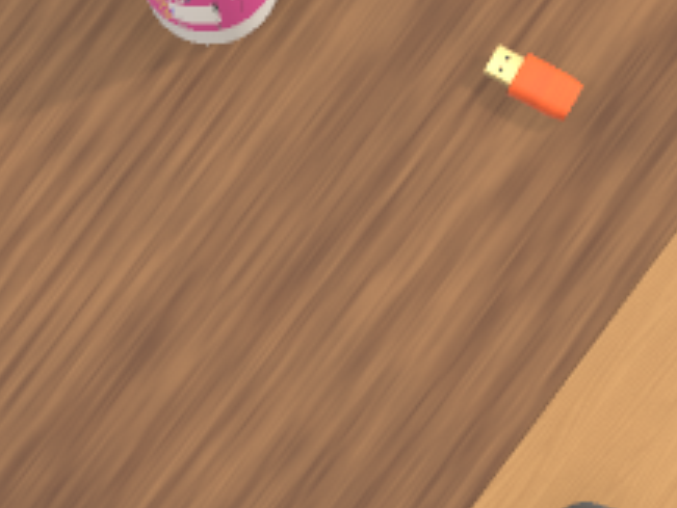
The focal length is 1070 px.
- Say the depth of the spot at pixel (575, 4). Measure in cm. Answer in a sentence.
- From where the picture was taken, the spot at pixel (575, 4) is about 45.2 cm away.
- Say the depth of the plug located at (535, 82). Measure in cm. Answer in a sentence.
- From where the picture was taken, the plug located at (535, 82) is about 43.7 cm away.
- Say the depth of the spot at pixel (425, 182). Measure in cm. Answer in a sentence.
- From where the picture was taken, the spot at pixel (425, 182) is about 44.1 cm away.
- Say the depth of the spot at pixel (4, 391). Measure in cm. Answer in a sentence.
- From where the picture was taken, the spot at pixel (4, 391) is about 43.0 cm away.
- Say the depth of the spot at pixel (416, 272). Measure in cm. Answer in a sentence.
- From where the picture was taken, the spot at pixel (416, 272) is about 43.6 cm away.
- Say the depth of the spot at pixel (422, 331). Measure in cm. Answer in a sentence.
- From where the picture was taken, the spot at pixel (422, 331) is about 43.2 cm away.
